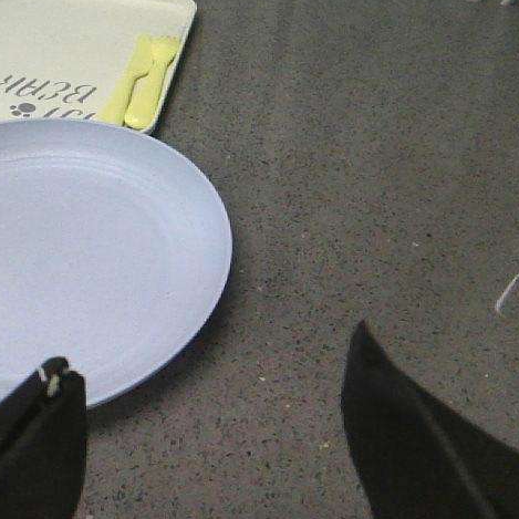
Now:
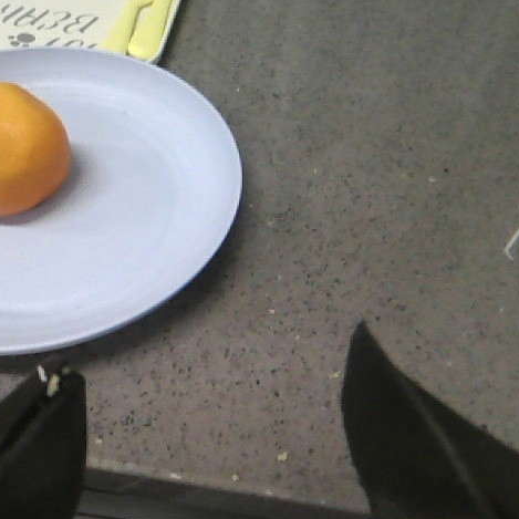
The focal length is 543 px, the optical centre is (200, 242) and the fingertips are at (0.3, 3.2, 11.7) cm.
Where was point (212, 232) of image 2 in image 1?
[203, 300]
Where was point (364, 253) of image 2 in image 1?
[352, 319]
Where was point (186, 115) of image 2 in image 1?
[179, 183]
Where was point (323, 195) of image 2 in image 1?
[311, 260]
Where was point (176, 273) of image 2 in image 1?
[168, 342]
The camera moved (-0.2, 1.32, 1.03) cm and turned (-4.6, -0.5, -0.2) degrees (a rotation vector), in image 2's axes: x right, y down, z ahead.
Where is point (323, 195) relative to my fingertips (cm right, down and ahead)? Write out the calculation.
Same point in image 1: (311, 260)
Lens distortion: small
With the camera's turn undone = (311, 260) rotated by (4.6, 0.5, 0.2) degrees = (316, 217)
Parallax in y = 217 − 195 = 22 px
Pixels from centre = 217 − 242 = -25 px
Depth = (focal length × move down − pixels from centre × move ahead) ÷ parallax = (543 × 1.32 − (-25) × 1.03) ÷ 22 = (716.76 − (-25.75)) ÷ 22 = 742.51 ÷ 22 = 33.8 cm
Right of the camera = (x − centre x) × depth ÷ focal length = (323 − 200) × 33.8 ÷ 543 = 7.7 cm
Down from the camera = (y − centre y) × depth ÷ focal length = (195 − 242) × 33.8 ÷ 543 = -2.9 cm
Offset = (right, down, depth) − fingertips = (7.7, -2.9, 33.8) − (0.3, 3.2, 11.7) = (7.4, -6.1, 22.1) cm
Between the fingers? no
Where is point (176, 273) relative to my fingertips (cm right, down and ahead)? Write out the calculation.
Same point in image 1: (168, 342)
Lens distortion: small
With the camera's turn undone = (168, 342) rotated by (4.6, 0.5, 0.2) degrees = (173, 297)
Parallax in y = 297 − 273 = 24 px
Pixels from centre = 297 − 242 = 55 px
Depth = (focal length × move down − pixels from centre × move ahead) ÷ parallax = (543 × 1.32 − 55 × 1.03) ÷ 24 = (716.76 − 56.65) ÷ 24 = 660.11 ÷ 24 = 27.5 cm
Right of the camera = (x − centre x) × depth ÷ focal length = (176 − 200) × 27.5 ÷ 543 = -1.2 cm
Down from the camera = (y − centre y) × depth ÷ focal length = (273 − 242) × 27.5 ÷ 543 = 1.6 cm
Offset = (right, down, depth) − fingertips = (-1.2, 1.6, 27.5) − (0.3, 3.2, 11.7) = (-1.5, -1.6, 15.8) cm
Between the fingers? no
